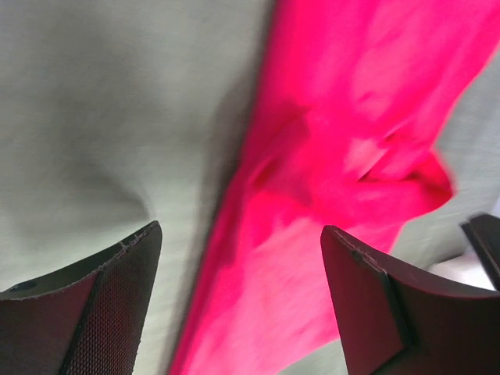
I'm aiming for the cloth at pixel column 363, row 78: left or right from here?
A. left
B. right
B
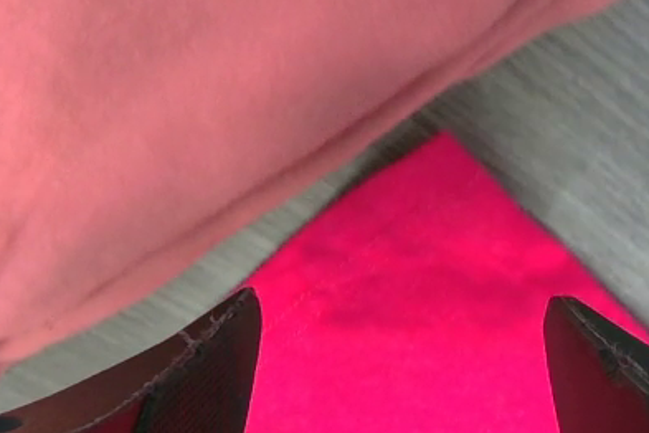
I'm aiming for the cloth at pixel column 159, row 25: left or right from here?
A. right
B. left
B
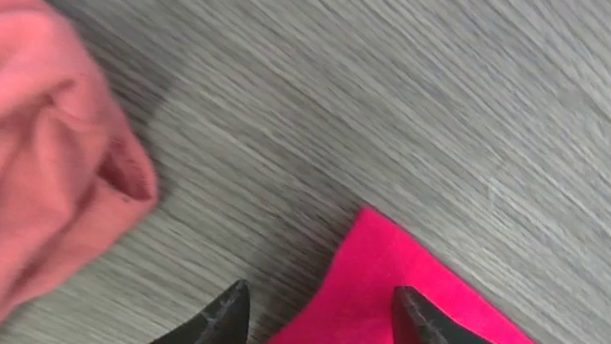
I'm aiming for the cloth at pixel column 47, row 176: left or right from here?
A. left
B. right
A
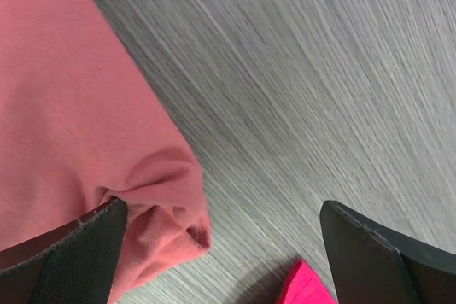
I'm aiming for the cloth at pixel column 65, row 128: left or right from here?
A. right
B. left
B
